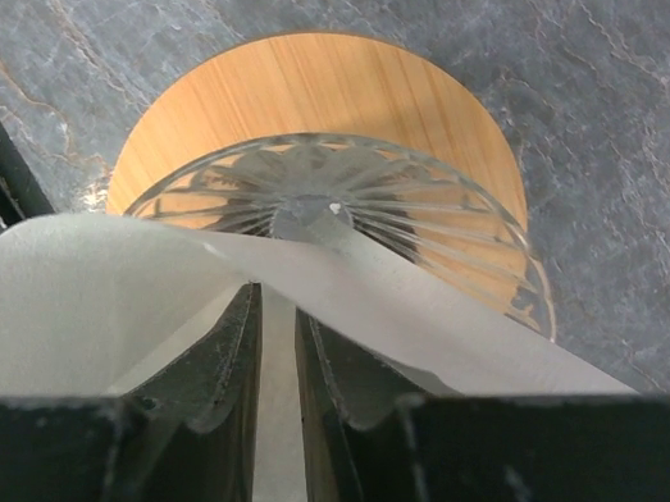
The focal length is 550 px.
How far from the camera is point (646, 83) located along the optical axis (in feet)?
0.941

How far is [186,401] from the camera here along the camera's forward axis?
7.4cm

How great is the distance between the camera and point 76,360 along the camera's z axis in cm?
14.6

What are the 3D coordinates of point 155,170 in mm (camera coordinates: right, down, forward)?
(-48, -21, 144)

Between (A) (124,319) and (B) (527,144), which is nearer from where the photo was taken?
(A) (124,319)

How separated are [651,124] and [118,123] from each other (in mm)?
278

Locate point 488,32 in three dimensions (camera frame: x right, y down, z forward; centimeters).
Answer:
(7.4, -10.6, 27.1)

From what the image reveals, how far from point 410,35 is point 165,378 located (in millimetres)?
232

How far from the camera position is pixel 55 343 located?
0.145 metres

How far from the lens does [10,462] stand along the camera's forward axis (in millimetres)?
31

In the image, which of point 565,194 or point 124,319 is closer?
point 124,319

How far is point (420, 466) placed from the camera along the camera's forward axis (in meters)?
0.034

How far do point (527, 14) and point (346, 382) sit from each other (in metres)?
0.245

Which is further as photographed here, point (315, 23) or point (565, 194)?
point (565, 194)

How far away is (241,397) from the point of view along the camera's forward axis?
0.265 ft

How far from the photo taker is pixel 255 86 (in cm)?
13.5

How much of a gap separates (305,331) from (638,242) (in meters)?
0.283

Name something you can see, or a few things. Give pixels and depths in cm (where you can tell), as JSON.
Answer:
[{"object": "glass dripper", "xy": [346, 185]}, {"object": "coffee filter", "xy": [90, 293], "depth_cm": 14.0}]
